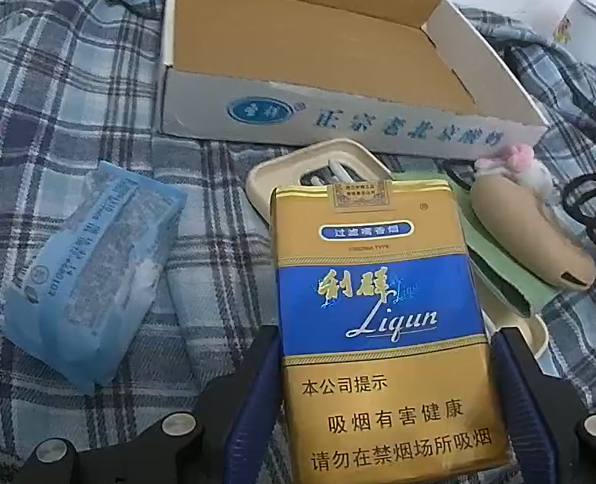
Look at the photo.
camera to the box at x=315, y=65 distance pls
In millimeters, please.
288 mm
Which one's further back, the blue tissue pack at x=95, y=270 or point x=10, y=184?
point x=10, y=184
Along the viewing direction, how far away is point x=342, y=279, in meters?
0.124 m
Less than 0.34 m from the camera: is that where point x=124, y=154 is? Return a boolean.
true
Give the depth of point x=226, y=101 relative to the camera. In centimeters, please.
20.0 cm
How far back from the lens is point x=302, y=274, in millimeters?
126 mm
